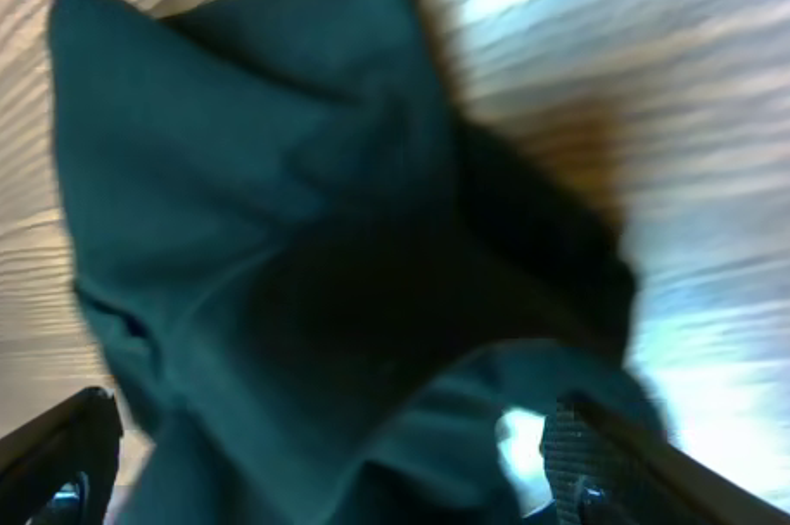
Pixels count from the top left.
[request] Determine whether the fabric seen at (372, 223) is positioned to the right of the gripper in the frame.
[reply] yes
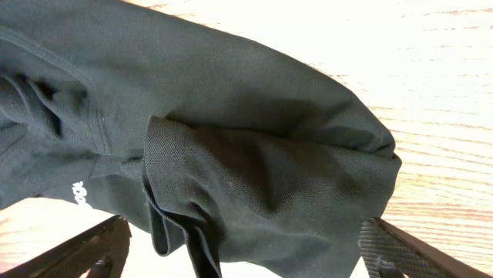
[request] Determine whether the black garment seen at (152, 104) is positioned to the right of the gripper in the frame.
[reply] no
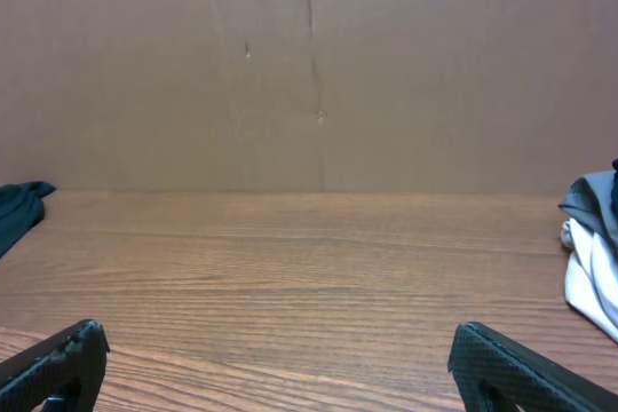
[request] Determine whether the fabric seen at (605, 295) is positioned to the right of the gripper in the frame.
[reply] yes
